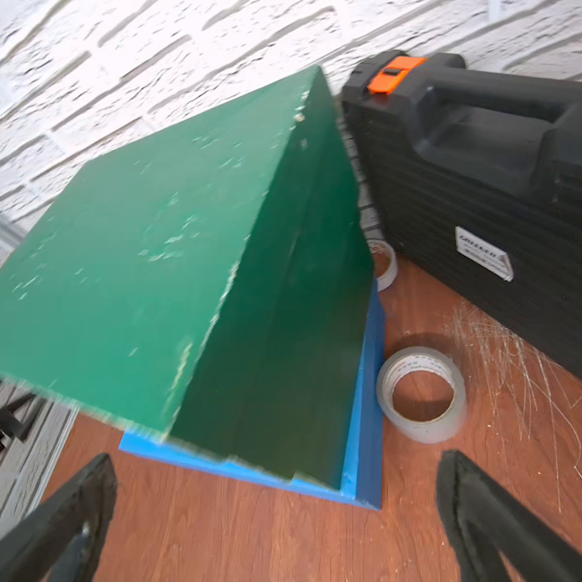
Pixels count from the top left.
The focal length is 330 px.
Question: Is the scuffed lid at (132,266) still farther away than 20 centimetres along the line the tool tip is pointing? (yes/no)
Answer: No

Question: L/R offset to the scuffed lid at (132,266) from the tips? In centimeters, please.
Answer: 9.6 left

